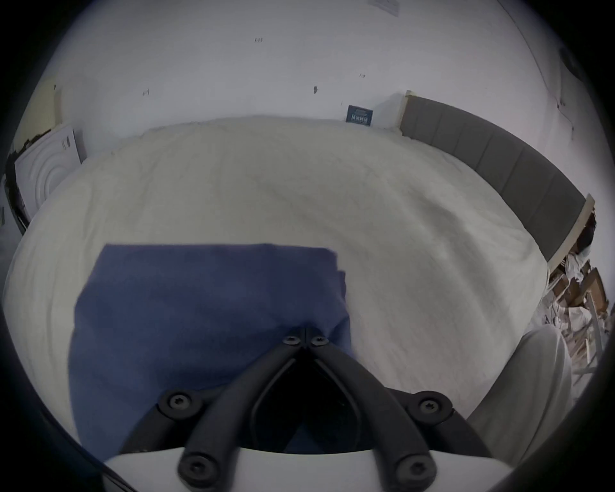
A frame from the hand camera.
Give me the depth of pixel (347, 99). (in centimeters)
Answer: 84.8 centimeters.
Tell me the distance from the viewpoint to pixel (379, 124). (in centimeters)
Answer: That's 99.4 centimeters.
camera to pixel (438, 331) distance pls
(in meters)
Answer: About 0.136 meters from the camera.
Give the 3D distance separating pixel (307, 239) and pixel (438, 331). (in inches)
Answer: Just about 6.5 inches.
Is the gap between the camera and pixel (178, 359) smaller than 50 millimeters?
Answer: No.
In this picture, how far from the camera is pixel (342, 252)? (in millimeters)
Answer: It's 186 millimeters away.
